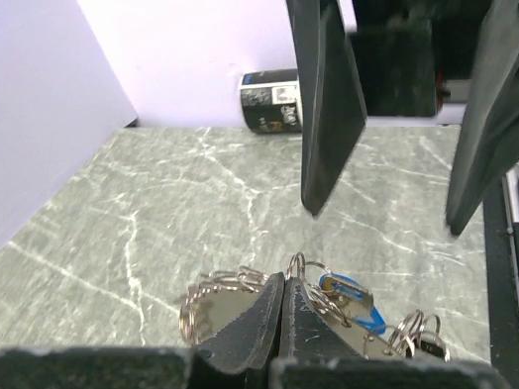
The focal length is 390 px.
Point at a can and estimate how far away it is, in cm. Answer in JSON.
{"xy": [269, 93], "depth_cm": 62.4}
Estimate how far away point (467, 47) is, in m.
0.179
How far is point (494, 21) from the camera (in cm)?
13.2
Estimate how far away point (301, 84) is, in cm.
17.5
